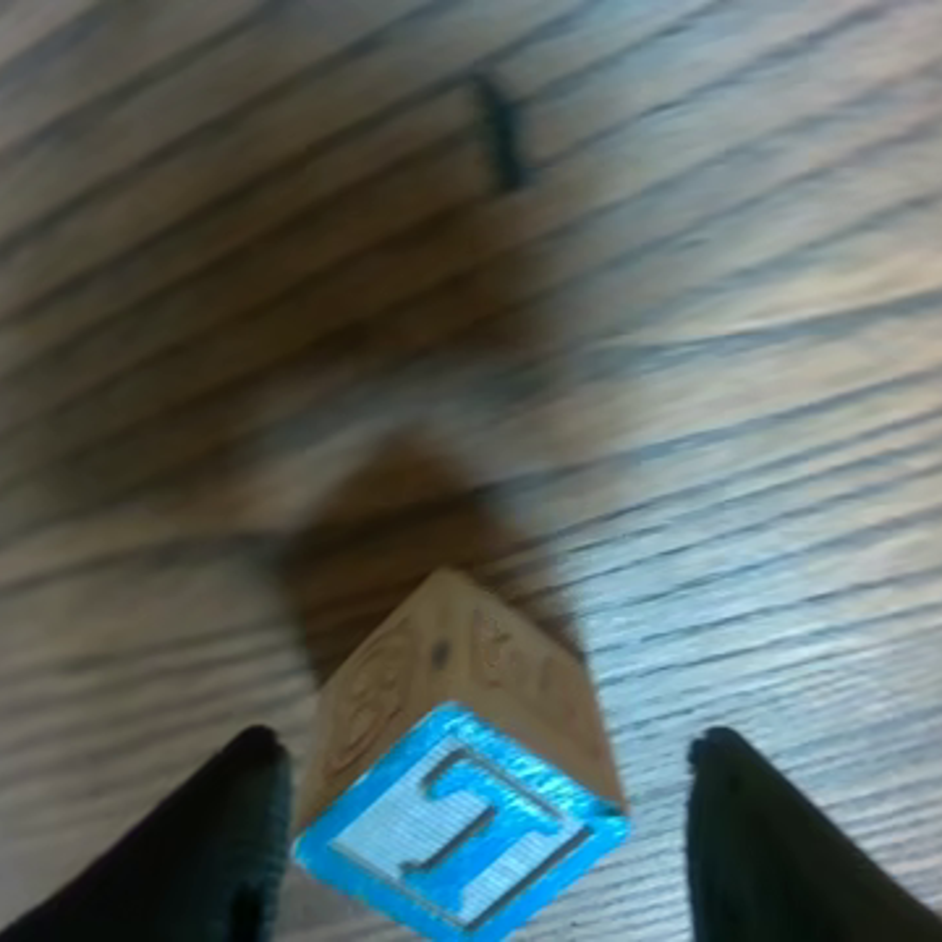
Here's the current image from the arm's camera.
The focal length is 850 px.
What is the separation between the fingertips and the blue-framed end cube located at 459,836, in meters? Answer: 0.009
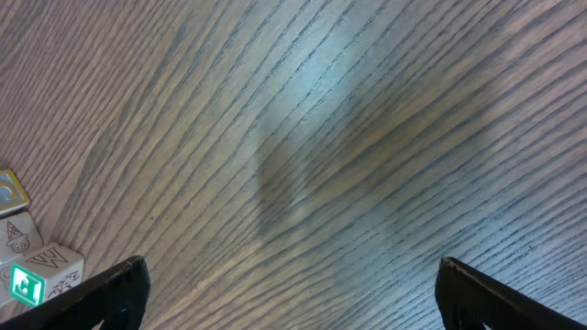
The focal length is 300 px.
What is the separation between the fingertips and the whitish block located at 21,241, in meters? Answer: 0.247
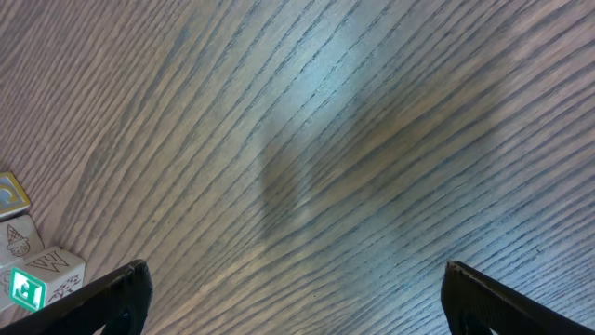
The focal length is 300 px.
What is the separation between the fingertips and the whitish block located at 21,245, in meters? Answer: 0.245
